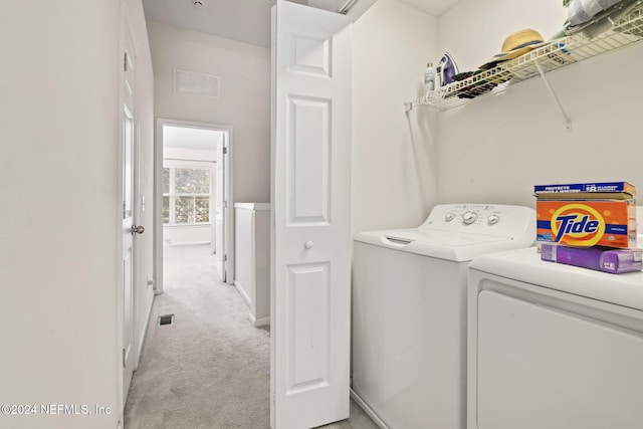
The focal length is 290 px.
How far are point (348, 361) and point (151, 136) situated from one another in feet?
9.50

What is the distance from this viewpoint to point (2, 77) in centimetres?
51

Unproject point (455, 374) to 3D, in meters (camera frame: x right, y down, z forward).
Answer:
(0.48, 0.57, 1.05)

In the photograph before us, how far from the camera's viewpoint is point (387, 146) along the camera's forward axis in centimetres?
178

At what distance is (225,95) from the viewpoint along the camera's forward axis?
12.1ft

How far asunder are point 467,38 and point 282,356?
6.77 ft

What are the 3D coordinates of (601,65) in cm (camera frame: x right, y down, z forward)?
(115, -61, 121)

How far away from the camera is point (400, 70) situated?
5.94 feet

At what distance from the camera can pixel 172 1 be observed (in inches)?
116

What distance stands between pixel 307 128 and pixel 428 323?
1.02 metres

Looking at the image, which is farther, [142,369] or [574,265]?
[142,369]

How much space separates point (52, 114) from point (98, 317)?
0.74 metres

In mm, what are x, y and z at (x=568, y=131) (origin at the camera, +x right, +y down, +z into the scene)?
(1112, -376, 1330)

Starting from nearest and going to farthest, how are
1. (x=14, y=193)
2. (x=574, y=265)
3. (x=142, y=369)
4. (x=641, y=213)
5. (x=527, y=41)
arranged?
1. (x=14, y=193)
2. (x=574, y=265)
3. (x=641, y=213)
4. (x=527, y=41)
5. (x=142, y=369)

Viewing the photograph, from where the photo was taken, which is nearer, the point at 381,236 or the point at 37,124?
the point at 37,124

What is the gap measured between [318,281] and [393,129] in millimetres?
1018

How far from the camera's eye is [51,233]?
687mm

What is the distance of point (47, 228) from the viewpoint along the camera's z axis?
2.19 ft

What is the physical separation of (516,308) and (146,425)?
1.78 metres

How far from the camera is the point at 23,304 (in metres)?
0.57

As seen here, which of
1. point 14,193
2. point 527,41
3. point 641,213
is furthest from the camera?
point 527,41

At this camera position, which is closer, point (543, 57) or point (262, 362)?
point (543, 57)

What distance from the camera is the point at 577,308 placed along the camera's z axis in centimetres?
72
